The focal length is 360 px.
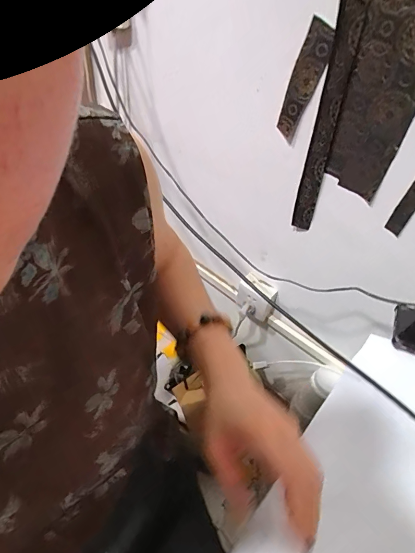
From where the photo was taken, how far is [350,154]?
58.8cm

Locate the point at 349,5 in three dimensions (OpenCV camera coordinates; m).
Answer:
(0.191, -0.365, 0.490)

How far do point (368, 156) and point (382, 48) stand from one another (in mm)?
147

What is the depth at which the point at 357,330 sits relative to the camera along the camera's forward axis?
74.7cm

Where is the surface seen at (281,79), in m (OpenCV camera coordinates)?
(0.124, -0.330, 0.607)

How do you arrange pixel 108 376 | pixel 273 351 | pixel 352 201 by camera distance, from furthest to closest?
pixel 273 351 → pixel 352 201 → pixel 108 376

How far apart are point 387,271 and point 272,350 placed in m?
0.432

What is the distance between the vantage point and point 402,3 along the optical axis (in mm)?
468

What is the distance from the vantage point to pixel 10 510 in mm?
229

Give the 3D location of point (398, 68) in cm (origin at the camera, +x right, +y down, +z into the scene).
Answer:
(25.8, -28.0, 49.0)

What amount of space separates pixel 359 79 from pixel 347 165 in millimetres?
127

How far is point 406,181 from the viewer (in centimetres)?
56.0

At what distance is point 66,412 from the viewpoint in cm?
24.6

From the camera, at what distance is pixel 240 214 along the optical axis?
0.794 m

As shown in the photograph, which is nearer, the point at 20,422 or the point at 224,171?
the point at 20,422

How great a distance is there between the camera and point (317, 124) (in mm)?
599

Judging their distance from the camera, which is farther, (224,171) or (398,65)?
(224,171)

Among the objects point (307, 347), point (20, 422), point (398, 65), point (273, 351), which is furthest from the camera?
point (273, 351)

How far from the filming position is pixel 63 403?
0.241 meters

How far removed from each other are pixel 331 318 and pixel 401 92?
45.6 cm

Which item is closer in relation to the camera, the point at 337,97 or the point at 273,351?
the point at 337,97

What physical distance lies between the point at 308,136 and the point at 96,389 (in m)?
0.539

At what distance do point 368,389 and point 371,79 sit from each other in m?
0.432
